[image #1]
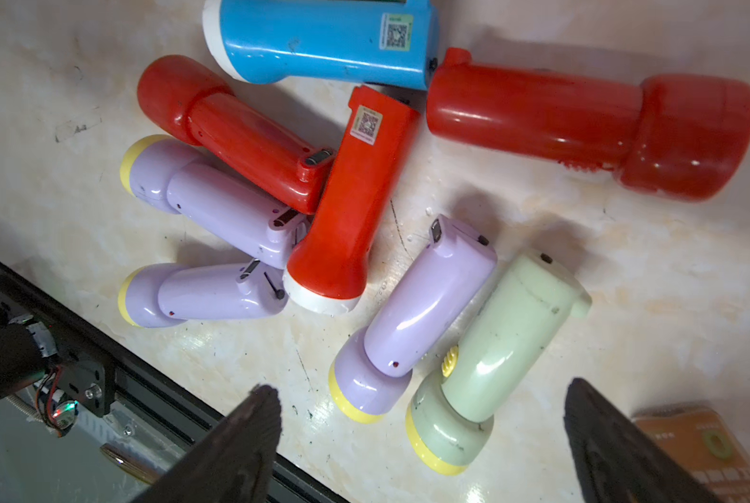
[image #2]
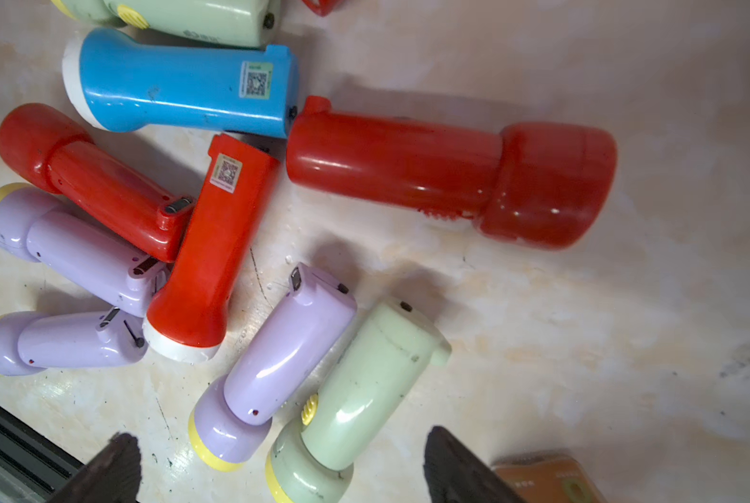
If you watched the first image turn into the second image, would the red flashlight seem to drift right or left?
left
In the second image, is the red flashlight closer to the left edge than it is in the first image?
yes
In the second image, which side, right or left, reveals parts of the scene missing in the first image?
right
